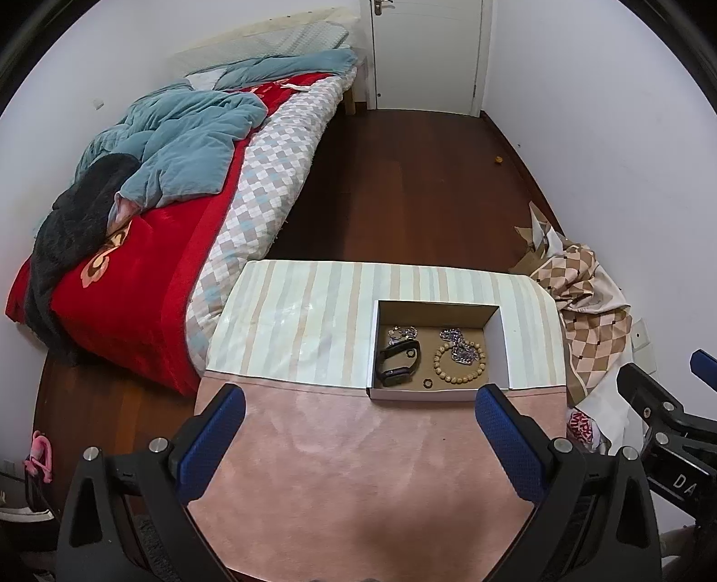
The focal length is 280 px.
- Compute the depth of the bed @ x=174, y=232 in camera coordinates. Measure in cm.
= 50.6
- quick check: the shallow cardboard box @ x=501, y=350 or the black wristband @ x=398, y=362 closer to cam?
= shallow cardboard box
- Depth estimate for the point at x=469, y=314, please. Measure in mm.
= 377
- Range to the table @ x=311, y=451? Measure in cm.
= 32.7
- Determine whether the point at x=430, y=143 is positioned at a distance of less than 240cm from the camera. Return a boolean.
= true
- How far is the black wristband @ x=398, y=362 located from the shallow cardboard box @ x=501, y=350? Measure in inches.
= 5.8
